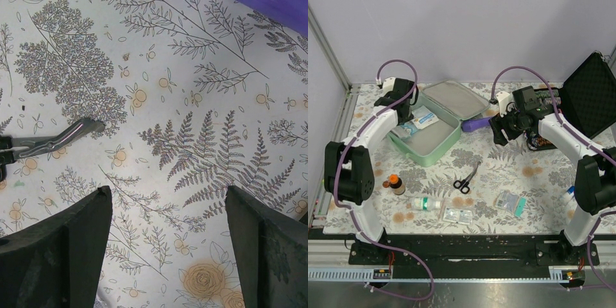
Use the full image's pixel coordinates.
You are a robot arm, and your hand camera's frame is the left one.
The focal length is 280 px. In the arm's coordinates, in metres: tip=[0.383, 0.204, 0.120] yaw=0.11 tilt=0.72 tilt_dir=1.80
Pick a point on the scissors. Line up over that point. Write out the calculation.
Scissors: pixel (24, 146)
Where the gripper would land: (182, 156)
Offset right in the picture ≈ -0.159 m
Offset up in the picture ≈ 0.009 m
Picture right, in the arm's axes = (cos(yaw), sin(yaw)) = (cos(0.11), sin(0.11)) = (0.994, 0.110)
Picture up, in the arm's axes = (-sin(yaw), cos(yaw)) = (-0.110, 0.994)
Move = offset right · picture right + offset up · picture up = -0.159 · (0.994, 0.110) + 0.009 · (-0.110, 0.994) = (-0.159, -0.009) m
New position = tip + move = (0.383, 0.204) + (-0.159, -0.009) = (0.224, 0.195) m
Length of the move = √((-0.159)² + (-0.009)²) = 0.159 m
Lined up already (within 0.02 m)? 0.159 ≥ 0.02, so no
